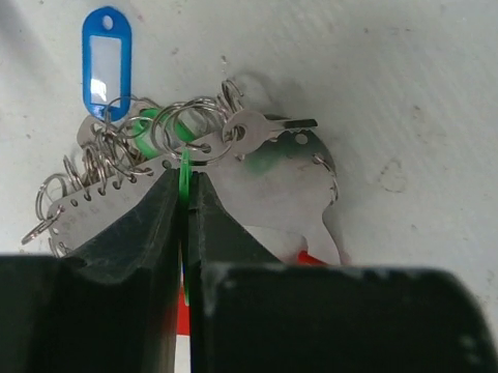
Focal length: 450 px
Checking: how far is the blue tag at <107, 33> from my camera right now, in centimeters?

Looks like 18.9 cm.

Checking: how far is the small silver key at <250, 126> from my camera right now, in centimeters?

Looks like 16.1 cm.

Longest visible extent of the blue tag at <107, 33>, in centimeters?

close to 4.5 cm

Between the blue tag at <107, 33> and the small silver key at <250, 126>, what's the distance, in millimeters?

Looks like 75 mm.

